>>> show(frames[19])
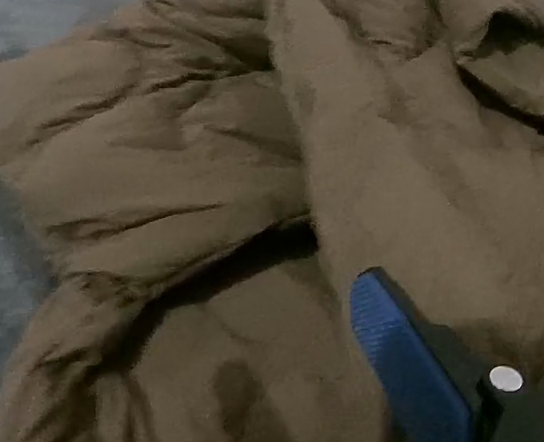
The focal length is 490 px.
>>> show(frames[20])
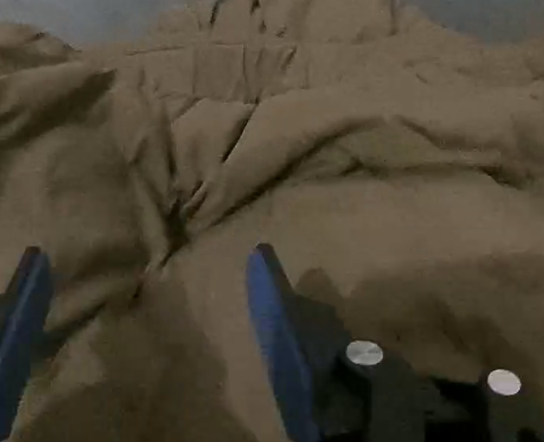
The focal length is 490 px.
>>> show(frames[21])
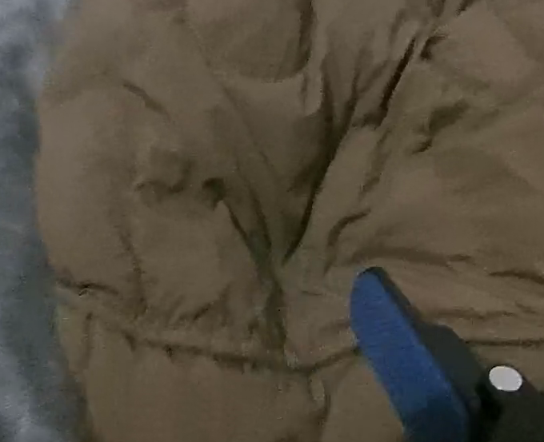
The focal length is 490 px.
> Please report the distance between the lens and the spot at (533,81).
0.161 meters
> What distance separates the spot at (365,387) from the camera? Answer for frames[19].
0.227 meters
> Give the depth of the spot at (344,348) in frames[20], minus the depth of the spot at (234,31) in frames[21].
-0.061 meters
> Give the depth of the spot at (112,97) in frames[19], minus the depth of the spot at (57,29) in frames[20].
-0.106 meters
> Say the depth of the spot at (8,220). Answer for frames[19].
0.258 meters
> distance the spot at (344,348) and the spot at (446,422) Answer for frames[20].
0.024 meters
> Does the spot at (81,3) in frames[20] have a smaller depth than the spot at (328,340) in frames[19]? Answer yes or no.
no
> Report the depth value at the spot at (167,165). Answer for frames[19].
0.226 meters
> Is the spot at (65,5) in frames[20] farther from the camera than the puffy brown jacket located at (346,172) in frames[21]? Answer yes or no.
yes
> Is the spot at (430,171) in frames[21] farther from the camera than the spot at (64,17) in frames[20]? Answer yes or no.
no
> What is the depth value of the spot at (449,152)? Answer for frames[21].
0.154 meters
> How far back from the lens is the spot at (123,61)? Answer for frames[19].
0.248 meters
